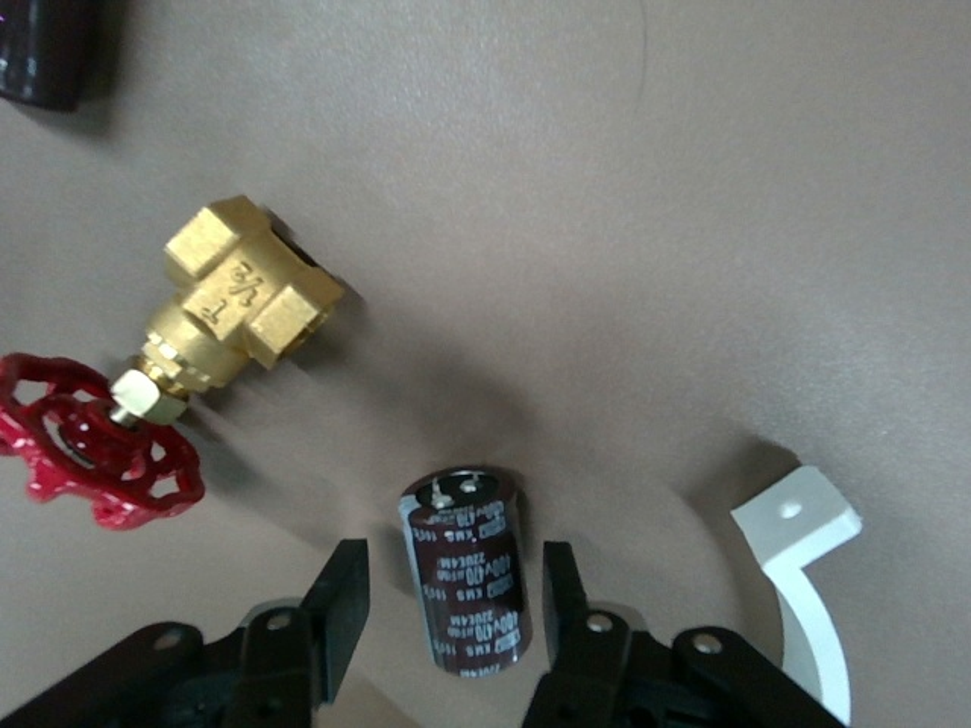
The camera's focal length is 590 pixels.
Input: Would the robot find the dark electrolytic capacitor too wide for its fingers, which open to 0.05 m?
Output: no
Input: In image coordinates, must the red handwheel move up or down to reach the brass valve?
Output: up
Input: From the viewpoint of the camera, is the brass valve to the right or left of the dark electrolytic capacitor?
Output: left
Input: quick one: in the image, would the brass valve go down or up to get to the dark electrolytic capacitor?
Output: down
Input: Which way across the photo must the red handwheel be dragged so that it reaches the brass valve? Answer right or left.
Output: right
